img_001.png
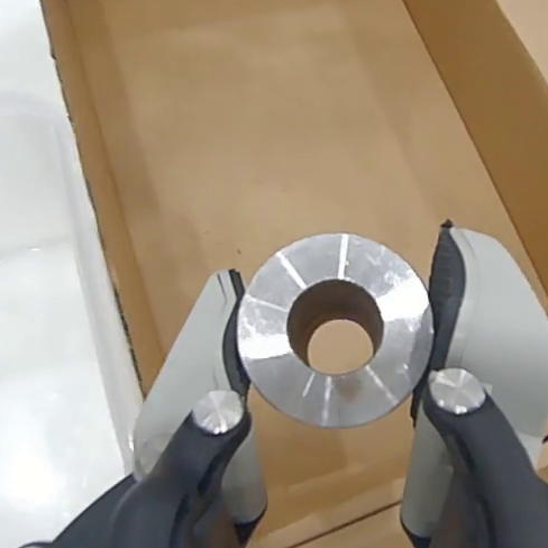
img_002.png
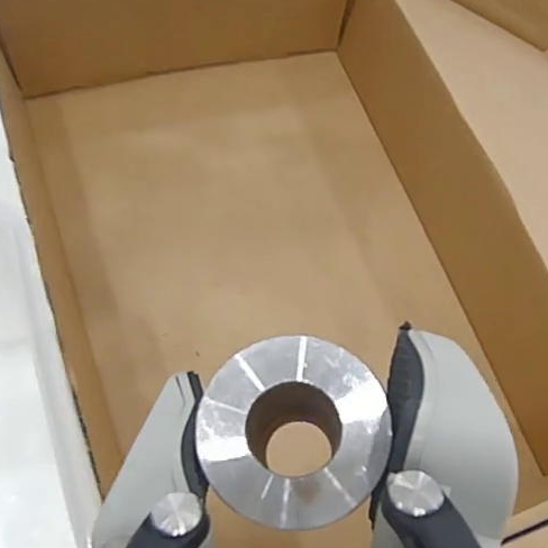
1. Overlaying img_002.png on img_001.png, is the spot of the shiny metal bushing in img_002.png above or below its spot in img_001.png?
Below.
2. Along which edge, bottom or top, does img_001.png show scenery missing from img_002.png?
Bottom.
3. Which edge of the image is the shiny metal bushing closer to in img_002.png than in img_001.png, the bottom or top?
Bottom.
